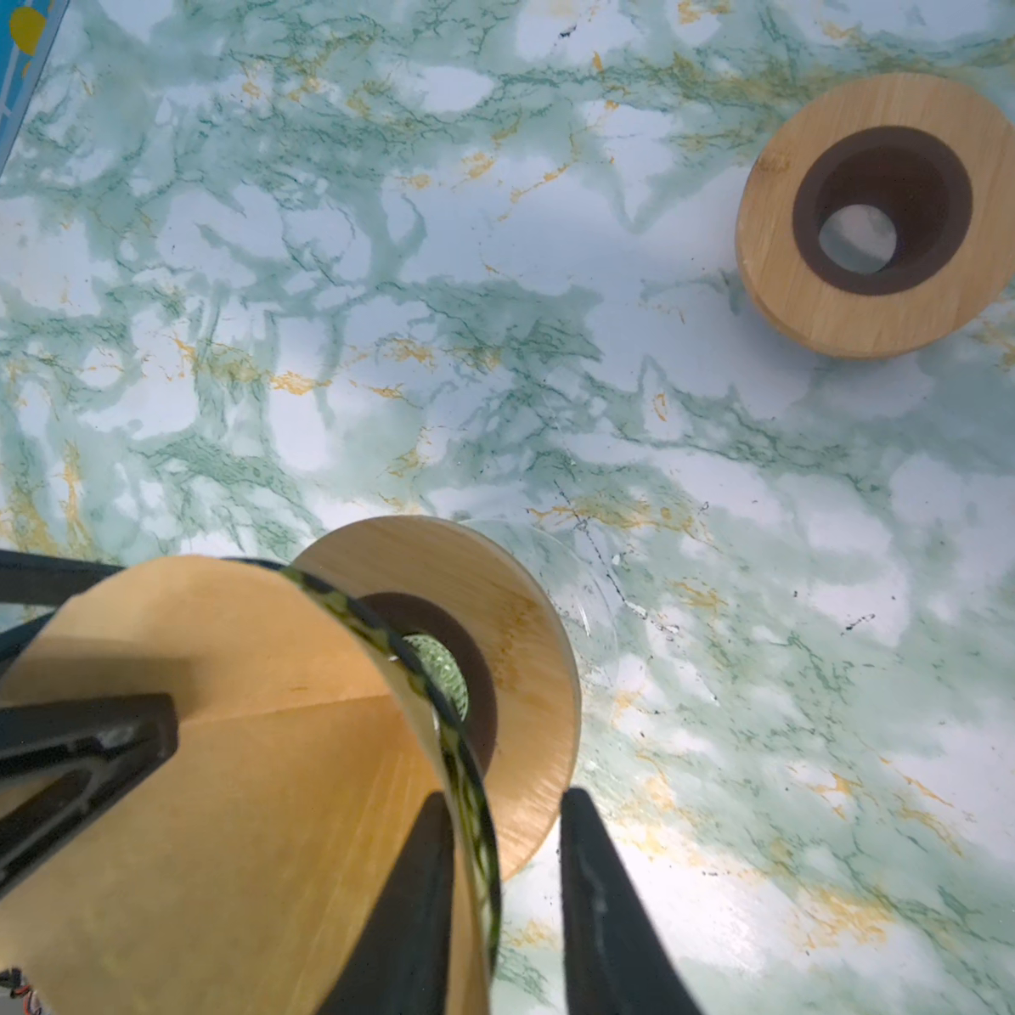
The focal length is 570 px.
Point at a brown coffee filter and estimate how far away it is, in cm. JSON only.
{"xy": [908, 146], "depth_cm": 21.3}
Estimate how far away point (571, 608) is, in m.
0.266
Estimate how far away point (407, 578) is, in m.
0.156
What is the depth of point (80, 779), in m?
0.105
